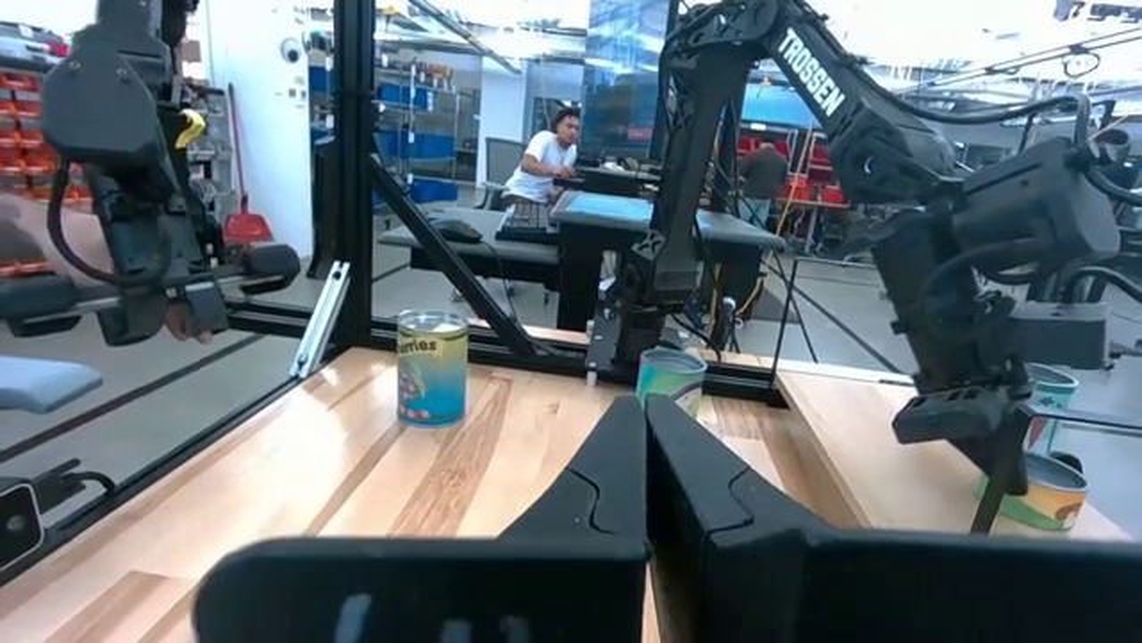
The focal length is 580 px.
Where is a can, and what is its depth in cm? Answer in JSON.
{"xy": [430, 329], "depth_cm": 54.4}
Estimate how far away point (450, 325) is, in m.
0.559
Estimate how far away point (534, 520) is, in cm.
6.0
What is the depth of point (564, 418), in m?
0.612
